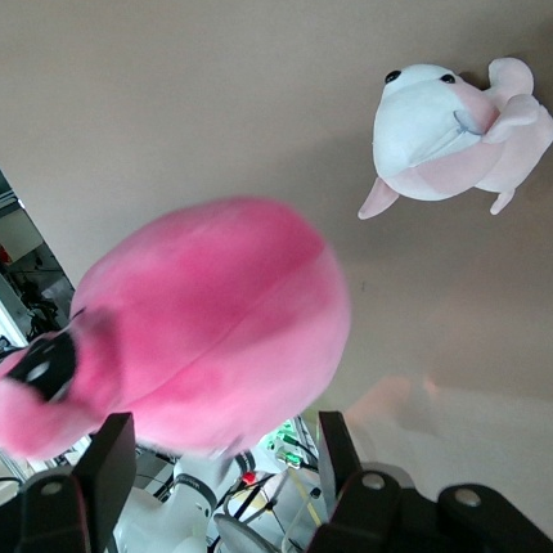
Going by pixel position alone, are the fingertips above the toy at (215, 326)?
Nope
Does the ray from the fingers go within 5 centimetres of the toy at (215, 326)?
Yep
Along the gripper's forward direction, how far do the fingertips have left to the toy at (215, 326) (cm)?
Roughly 17.4 centimetres
